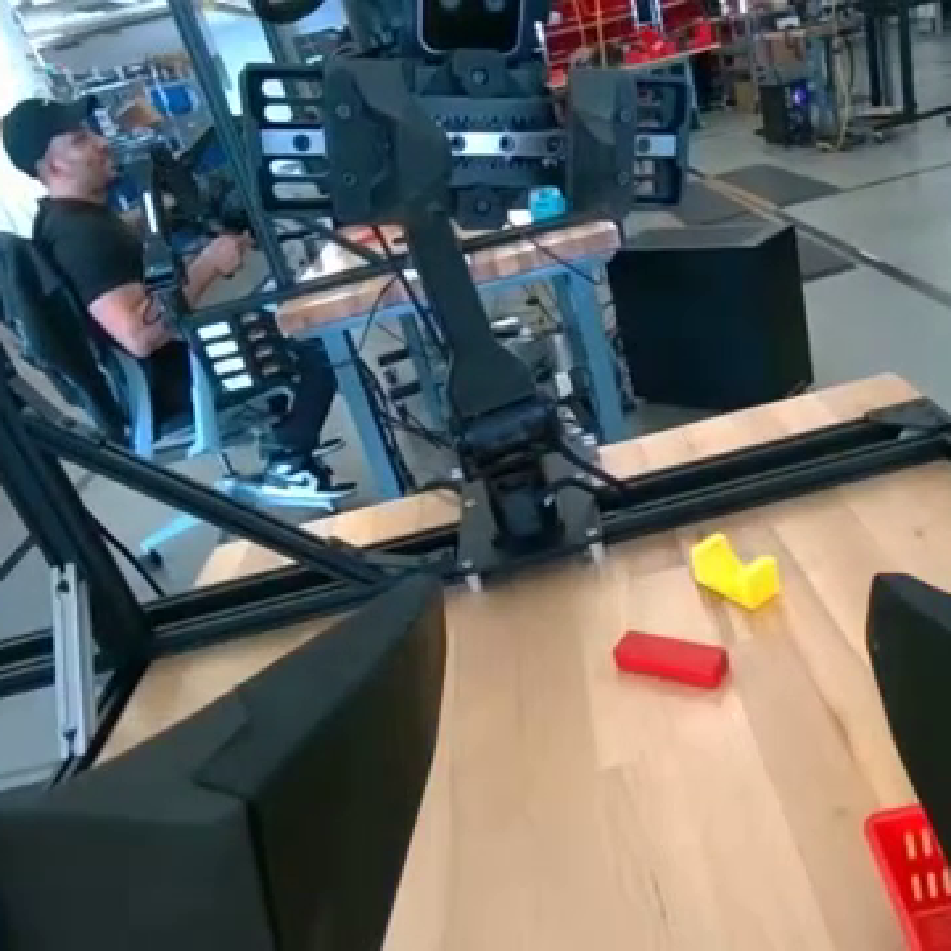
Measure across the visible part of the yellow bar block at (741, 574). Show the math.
Actual size ≈ 7.1 cm
Opposite edges: (692, 549), (777, 592)
Size in the image = sqrt((777 - 692)^2 + (592 - 549)^2) = 95 px
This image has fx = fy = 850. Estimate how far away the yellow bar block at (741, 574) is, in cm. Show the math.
Depth = focal length * actual size / size in the image = 850 * 7.1 / 95 = 63.5 cm
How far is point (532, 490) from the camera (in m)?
0.719
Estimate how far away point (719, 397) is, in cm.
271.8
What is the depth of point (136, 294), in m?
1.842
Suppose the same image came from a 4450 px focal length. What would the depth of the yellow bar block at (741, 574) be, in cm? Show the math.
Depth = focal length * actual size / size in the image = 4450 * 7.1 / 95 = 332.6 cm
